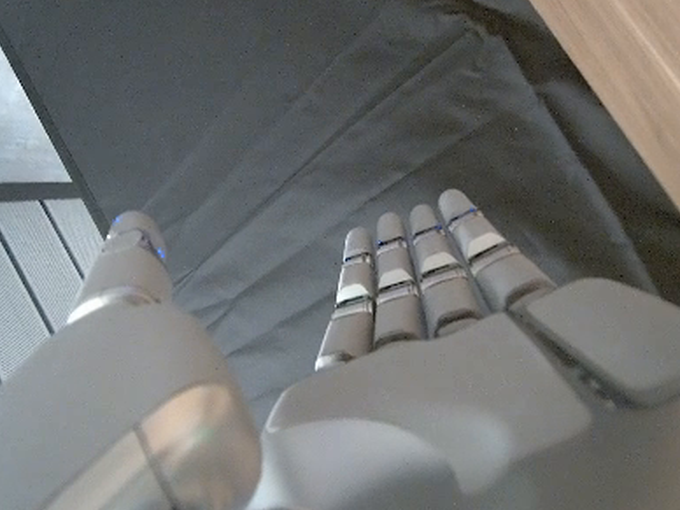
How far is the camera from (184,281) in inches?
29.56

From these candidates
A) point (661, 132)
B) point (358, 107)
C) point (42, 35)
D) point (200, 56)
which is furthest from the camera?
point (42, 35)

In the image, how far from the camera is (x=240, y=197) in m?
0.675

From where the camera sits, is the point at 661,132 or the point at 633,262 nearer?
the point at 661,132

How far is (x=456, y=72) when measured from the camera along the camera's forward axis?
20.66 inches

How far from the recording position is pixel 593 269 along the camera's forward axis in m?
0.503

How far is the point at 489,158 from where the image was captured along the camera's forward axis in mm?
525

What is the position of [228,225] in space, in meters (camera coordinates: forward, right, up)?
(0.693, -0.200, 0.049)

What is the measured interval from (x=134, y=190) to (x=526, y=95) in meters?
0.705

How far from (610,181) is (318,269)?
1.353 feet

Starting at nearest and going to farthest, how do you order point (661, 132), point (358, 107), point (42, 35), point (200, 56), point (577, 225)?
point (661, 132), point (577, 225), point (358, 107), point (200, 56), point (42, 35)

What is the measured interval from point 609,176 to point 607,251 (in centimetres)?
8.6

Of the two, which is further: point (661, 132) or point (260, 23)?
point (260, 23)

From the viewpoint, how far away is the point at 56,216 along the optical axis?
1.464m

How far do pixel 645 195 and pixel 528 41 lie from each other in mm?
225

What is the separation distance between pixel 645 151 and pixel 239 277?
606mm

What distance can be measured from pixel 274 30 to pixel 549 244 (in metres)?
0.500

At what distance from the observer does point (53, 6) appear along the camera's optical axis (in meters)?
0.780

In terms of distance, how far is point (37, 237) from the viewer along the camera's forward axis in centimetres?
138.4

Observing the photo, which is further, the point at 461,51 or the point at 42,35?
the point at 42,35

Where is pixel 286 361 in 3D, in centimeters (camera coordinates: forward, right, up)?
(68.6, -9.5, -17.3)

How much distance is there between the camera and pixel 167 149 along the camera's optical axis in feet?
2.372

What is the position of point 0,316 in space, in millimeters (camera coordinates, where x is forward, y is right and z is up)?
(1204, -1070, -178)
